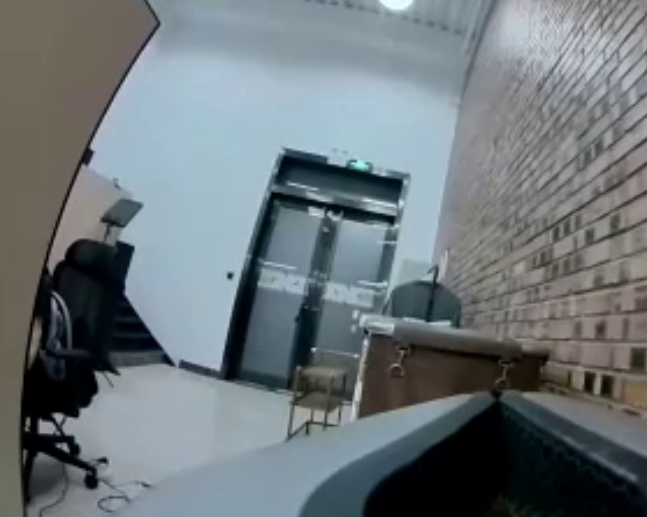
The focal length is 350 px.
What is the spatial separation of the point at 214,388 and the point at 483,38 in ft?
16.507

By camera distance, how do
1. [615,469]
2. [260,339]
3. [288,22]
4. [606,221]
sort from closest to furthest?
[615,469]
[606,221]
[260,339]
[288,22]

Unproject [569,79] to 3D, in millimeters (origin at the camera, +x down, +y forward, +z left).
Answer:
(-634, 897, -787)

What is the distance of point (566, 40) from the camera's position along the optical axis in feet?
3.115

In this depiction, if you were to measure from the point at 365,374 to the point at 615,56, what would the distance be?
1035 millimetres

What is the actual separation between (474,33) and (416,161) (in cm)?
211.5

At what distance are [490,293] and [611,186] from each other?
0.965 meters

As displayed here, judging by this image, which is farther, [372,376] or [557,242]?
[557,242]

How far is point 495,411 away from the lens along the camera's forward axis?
3.70 inches

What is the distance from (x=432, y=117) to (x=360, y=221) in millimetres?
1845

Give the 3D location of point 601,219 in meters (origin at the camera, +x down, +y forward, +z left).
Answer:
(-0.088, 0.629, -0.630)

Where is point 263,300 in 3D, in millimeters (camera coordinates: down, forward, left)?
(512, 4664, 750)

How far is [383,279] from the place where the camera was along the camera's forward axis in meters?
4.461

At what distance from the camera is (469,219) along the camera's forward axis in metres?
2.319

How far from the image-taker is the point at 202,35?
536.1 centimetres

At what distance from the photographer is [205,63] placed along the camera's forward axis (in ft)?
17.219

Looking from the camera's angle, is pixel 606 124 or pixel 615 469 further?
pixel 606 124

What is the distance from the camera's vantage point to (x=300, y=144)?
4830 millimetres

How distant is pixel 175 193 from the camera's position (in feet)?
16.203

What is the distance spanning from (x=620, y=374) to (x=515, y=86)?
175.2 centimetres

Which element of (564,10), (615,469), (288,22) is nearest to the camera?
(615,469)

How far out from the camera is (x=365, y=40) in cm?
499.0

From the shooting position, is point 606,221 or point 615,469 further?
point 606,221
